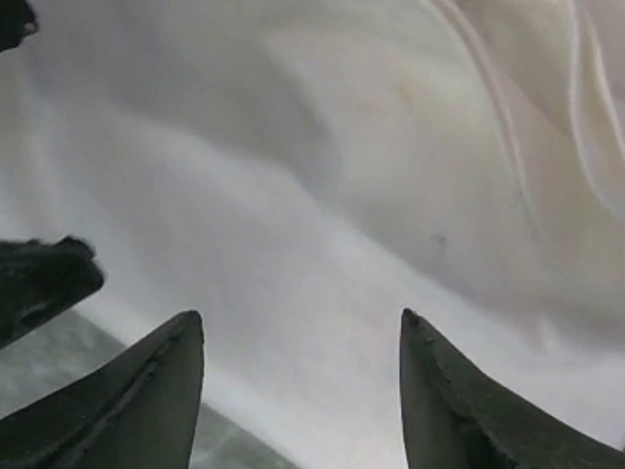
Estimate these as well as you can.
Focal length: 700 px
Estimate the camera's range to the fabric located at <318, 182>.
0.188 m
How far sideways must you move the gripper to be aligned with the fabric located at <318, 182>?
right 0.004 m
